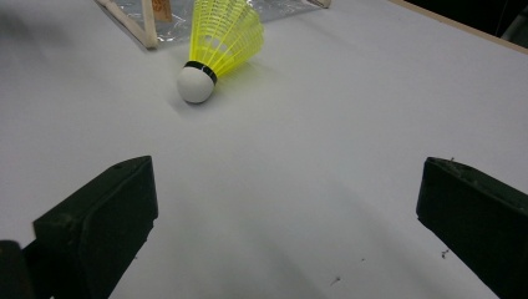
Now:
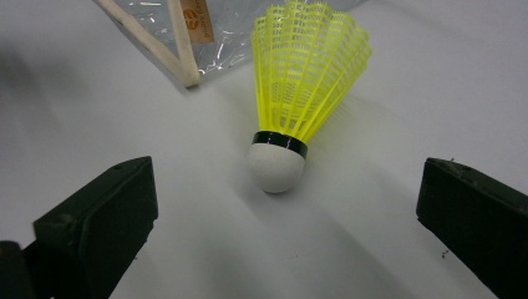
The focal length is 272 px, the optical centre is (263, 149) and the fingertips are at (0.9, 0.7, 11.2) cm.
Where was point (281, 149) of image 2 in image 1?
[199, 71]
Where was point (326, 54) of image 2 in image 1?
[230, 21]
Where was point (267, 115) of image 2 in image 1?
[193, 54]
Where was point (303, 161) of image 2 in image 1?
[212, 84]
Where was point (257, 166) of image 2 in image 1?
[182, 80]
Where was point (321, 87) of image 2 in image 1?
[226, 40]
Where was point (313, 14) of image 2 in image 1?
out of view
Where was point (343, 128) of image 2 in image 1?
[249, 80]
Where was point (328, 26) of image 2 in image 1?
[232, 6]
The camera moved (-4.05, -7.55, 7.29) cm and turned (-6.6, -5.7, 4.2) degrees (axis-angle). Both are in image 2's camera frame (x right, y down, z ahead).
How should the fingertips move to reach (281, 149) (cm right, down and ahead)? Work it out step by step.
Match in image 1: (199, 71)
Lens distortion: small
Without the rotation = (199, 71) rotated by (6.6, 5.7, -4.2) degrees = (218, 42)
Parallax in y = 42 - 149 = -107 px
Pixels from centre = 42 - 149 = -107 px
Depth = (focal length * move down - pixels from centre * move ahead) / parallax = (272 * (-7.55) - (-107) * 7.29) / (-107) = (-2053.6 - (-780.03)) / (-107) = -1273.57 / (-107) = 11.9 cm
Right of the camera = (x - centre x) * depth / focal length = (281 - 263) * 11.9 / 272 = 0.8 cm
Down from the camera = (y - centre y) * depth / focal length = (149 - 149) * 11.9 / 272 = 0.0 cm
From the fingertips = (right, down, depth) - fingertips = (0.8, 0.0, 11.9) - (0.9, 0.7, 11.2) = (-0.1, -0.7, 0.7) cm
Is that point where the fingertips would close? maybe
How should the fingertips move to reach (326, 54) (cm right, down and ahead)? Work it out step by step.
Match in image 1: (230, 21)
Lens distortion: small
Without the rotation = (230, 21) rotated by (6.6, 5.7, -4.2) degrees = (245, -16)
Parallax in x = 245 - 326 = -81 px
Pixels from centre = 245 - 263 = -18 px
Depth = (focal length * move right - pixels from centre * move ahead) / parallax = (272 * (-4.05) - (-18) * 7.29) / (-81) = (-1101.6 - (-131.22)) / (-81) = -970.38 / (-81) = 12.0 cm
Right of the camera = (x - centre x) * depth / focal length = (326 - 263) * 12.0 / 272 = 2.8 cm
Down from the camera = (y - centre y) * depth / focal length = (54 - 149) * 12.0 / 272 = -4.2 cm
From the fingertips = (right, down, depth) - fingertips = (2.8, -4.2, 12.0) - (0.9, 0.7, 11.2) = (1.9, -4.9, 0.8) cm
Is that point where the fingertips would close? no
